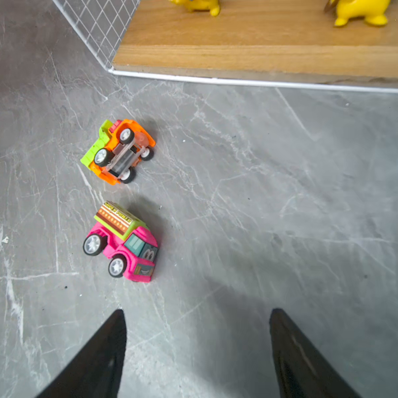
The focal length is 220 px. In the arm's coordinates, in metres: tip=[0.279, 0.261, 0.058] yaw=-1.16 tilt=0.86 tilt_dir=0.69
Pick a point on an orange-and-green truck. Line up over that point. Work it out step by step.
Orange-and-green truck: at (119, 151)
Going straight down, the gripper lands at: (218, 307)
Error right in the image ≈ -0.065 m
Error up in the image ≈ 0.097 m
Image right, in the arm's axes = (cos(yaw), sin(yaw)) = (cos(-1.16), sin(-1.16)) = (0.399, -0.917)
Image up, in the arm's axes = (-sin(yaw), cos(yaw)) = (0.917, 0.399)
Move = error right × image right + error up × image up = -0.065 × (0.399, -0.917) + 0.097 × (0.917, 0.399) = (0.063, 0.098) m
New position = tip + move = (0.279, 0.261) + (0.063, 0.098) = (0.342, 0.359) m
Length of the move = √(0.063² + 0.098²) = 0.117 m
Lined up before the move (within 0.02 m)? 0.117 ≥ 0.02, so no
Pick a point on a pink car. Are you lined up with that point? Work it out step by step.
Pink car: at (124, 244)
Going straight down, the gripper lands at: (218, 307)
Error right in the image ≈ -0.051 m
Error up in the image ≈ 0.034 m
Image right, in the arm's axes = (cos(yaw), sin(yaw)) = (cos(-1.16), sin(-1.16)) = (0.399, -0.917)
Image up, in the arm's axes = (-sin(yaw), cos(yaw)) = (0.917, 0.399)
Move = error right × image right + error up × image up = -0.051 × (0.399, -0.917) + 0.034 × (0.917, 0.399) = (0.011, 0.060) m
New position = tip + move = (0.279, 0.261) + (0.011, 0.060) = (0.290, 0.321) m
Length of the move = √(0.011² + 0.060²) = 0.061 m
Lined up (within 0.02 m)? 0.061 ≥ 0.02, so no
